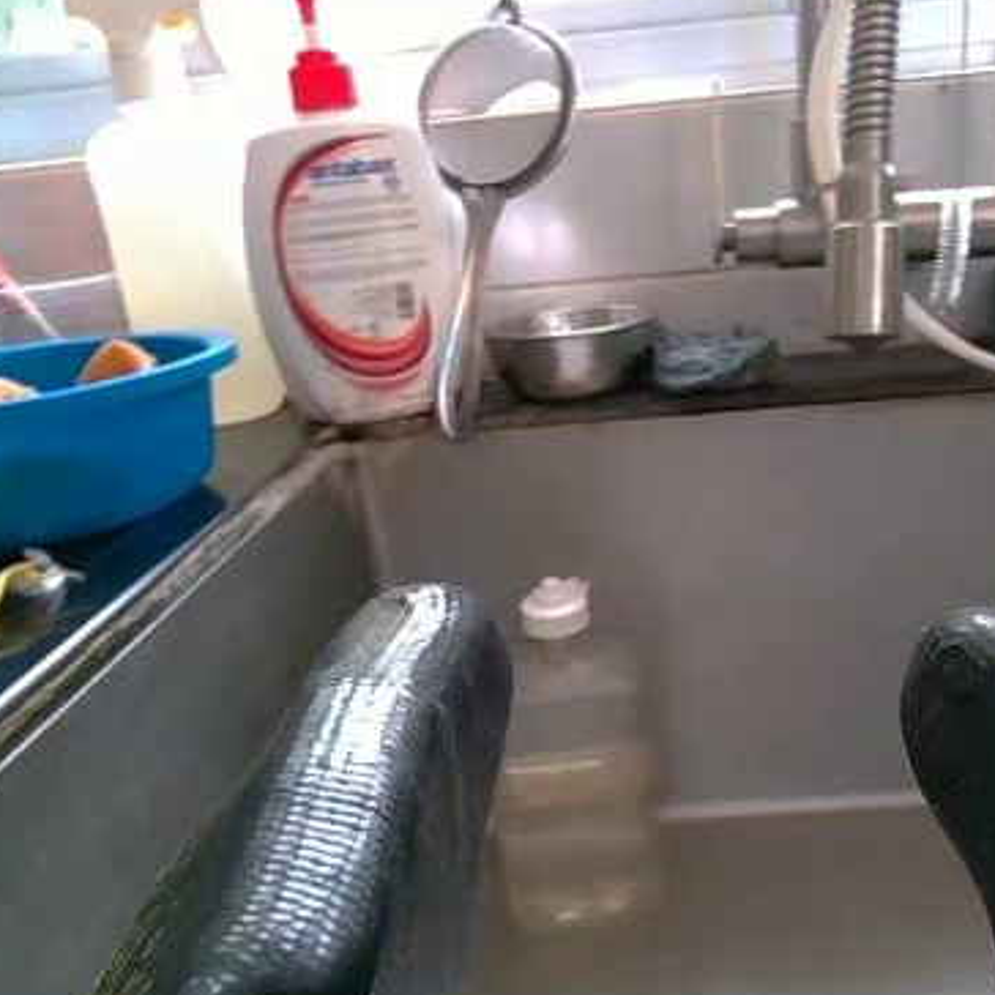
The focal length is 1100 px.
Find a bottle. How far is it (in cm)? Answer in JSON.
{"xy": [353, 255], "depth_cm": 49.1}
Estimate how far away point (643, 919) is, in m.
0.52
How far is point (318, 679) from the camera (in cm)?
7.8
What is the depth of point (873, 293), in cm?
31.3
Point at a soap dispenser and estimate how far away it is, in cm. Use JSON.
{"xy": [165, 165], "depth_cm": 49.3}
